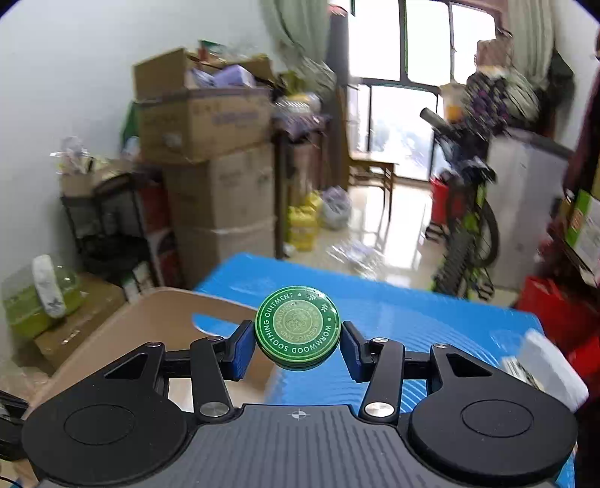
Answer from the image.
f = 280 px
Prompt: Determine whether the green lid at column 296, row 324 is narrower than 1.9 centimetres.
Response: No

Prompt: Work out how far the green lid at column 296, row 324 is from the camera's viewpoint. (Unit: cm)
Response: 12.2 centimetres

